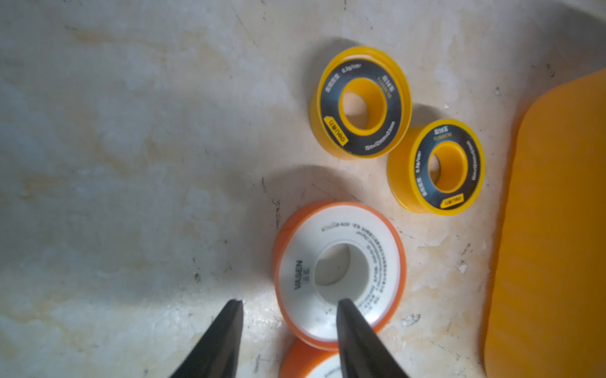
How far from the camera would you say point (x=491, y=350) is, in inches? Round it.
That's 6 inches.
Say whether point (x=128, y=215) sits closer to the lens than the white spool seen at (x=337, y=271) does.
Yes
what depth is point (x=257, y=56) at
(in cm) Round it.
I'd say 12 centimeters.
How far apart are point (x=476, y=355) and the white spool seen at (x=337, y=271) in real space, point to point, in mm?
128 millimeters or so.
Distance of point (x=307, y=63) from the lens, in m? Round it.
It's about 0.13 meters away.
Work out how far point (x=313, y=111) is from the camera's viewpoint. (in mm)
Looks like 118 millimeters.
